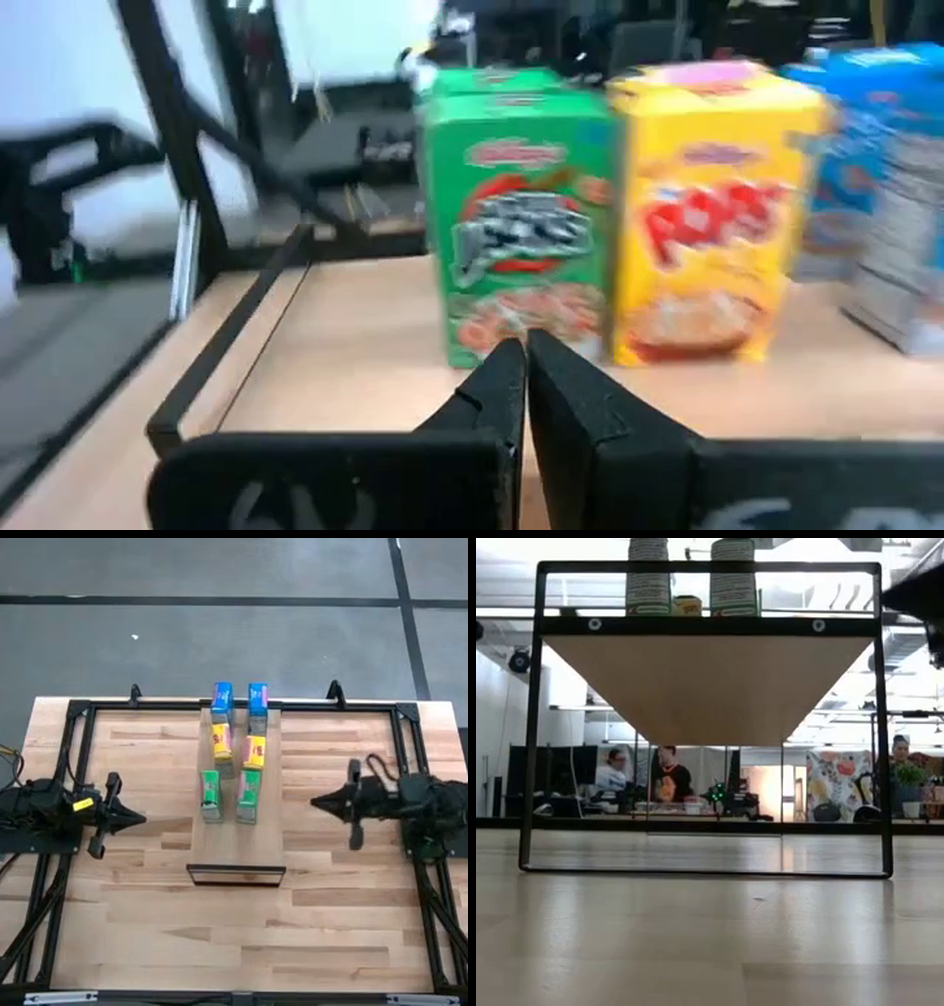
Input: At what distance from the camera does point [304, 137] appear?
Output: I'd estimate 125.5 cm.
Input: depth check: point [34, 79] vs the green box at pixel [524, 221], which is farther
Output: Point [34, 79] lies farther out.
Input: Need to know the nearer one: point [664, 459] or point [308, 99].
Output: Point [664, 459], I think.
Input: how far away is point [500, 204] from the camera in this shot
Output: I'd say 20.1 cm.
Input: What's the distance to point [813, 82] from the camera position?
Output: Looks like 26.2 cm.
